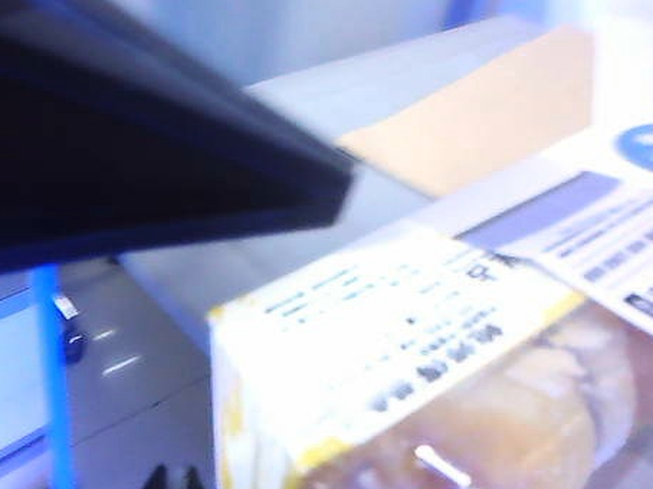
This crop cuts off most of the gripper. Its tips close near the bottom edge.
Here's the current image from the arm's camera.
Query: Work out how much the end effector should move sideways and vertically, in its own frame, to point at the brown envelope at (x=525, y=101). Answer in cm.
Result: right by 13.7, down by 3.1
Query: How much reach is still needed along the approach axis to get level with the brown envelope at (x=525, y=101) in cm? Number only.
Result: 22.4
